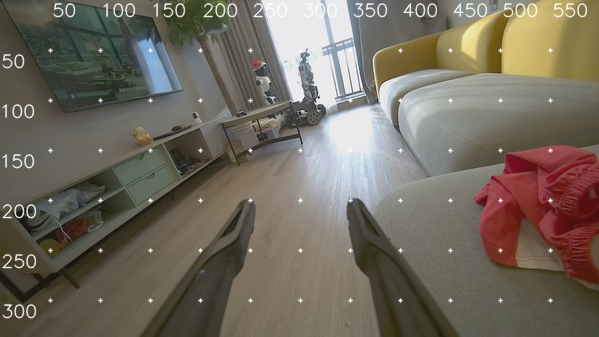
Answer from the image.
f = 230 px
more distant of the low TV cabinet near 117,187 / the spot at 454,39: the spot at 454,39
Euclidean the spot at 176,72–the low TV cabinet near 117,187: 5.2 ft
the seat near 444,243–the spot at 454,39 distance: 7.3 ft
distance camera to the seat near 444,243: 1.0 ft
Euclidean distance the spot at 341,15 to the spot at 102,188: 12.0 ft
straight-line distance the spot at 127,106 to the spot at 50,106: 1.8 ft
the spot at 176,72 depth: 8.4 ft
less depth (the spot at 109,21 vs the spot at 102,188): the spot at 102,188
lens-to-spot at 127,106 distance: 6.4 ft
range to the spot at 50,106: 4.7 ft
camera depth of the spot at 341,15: 11.3 ft
